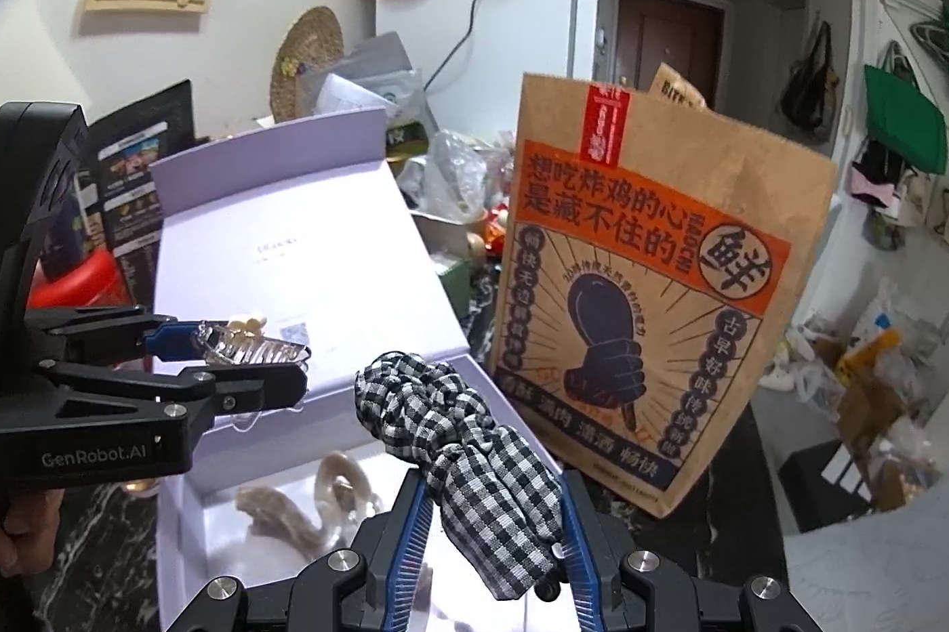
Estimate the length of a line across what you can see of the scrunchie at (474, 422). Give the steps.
Physical span ~ 3.0 cm
Edges: (434, 502), (520, 436)
Apparent span = sqrt((520 - 434)**2 + (502 - 436)**2) = 108 px
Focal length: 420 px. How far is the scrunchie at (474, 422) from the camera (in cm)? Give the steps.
Depth = focal length * physical span / apparent span = 420 * 3.0 / 108 = 11.7 cm
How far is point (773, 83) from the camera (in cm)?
168.0
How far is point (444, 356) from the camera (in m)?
0.279
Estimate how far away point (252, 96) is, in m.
0.551
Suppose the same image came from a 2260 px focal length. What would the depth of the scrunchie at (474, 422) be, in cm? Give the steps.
Depth = focal length * physical span / apparent span = 2260 * 3.0 / 108 = 62.8 cm
